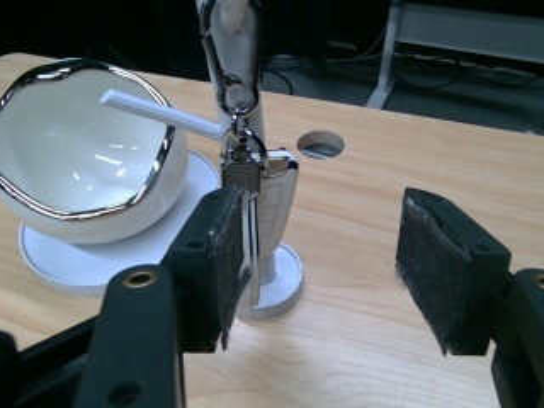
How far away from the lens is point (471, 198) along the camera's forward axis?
31.7 cm

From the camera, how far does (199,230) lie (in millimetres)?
82

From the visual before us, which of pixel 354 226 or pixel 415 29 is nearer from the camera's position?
pixel 354 226

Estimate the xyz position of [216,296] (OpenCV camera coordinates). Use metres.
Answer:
(-0.011, 0.019, 0.077)

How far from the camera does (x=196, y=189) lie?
0.332 metres

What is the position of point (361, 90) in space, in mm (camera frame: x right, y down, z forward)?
(411, -518, 1671)

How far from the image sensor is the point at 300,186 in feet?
1.131

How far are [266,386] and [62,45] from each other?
168.6 cm

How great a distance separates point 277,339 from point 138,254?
0.124 metres

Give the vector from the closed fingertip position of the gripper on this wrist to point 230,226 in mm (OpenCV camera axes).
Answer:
(-25, -1, -24)

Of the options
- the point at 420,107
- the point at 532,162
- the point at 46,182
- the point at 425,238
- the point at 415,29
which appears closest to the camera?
the point at 425,238

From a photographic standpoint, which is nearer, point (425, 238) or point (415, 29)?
point (425, 238)

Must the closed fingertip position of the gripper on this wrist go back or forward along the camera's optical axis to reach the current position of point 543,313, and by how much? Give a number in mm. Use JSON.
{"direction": "back", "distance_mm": 55}

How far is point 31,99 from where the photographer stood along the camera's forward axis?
26.7cm

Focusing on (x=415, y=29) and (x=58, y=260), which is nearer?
(x=58, y=260)

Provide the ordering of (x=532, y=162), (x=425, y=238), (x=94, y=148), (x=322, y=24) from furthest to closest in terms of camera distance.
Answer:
1. (x=322, y=24)
2. (x=532, y=162)
3. (x=94, y=148)
4. (x=425, y=238)

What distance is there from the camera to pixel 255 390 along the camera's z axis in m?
0.223

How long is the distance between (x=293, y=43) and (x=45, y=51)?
107.1 cm

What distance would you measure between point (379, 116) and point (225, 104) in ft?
1.006

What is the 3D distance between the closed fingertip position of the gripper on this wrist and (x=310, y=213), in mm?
209

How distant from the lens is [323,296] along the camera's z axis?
26.3cm

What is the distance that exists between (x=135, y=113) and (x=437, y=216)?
0.125 meters

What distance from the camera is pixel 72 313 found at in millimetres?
271

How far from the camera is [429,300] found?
0.277ft

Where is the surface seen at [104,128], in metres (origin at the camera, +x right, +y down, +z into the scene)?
(-0.138, -0.063, 0.314)

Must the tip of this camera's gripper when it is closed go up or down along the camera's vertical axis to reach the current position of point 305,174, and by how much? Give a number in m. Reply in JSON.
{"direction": "up", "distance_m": 0.035}

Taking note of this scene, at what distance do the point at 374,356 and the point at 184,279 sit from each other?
19.3 centimetres
